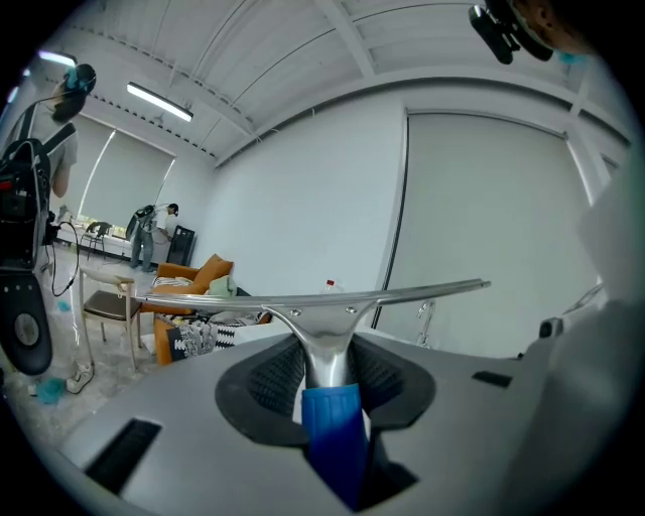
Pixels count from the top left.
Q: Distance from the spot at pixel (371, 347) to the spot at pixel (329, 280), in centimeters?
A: 59.4
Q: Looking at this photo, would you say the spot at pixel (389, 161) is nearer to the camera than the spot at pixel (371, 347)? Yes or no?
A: no
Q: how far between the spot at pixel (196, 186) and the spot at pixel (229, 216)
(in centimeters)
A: 219.6
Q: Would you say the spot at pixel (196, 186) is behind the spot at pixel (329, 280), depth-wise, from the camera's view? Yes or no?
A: yes
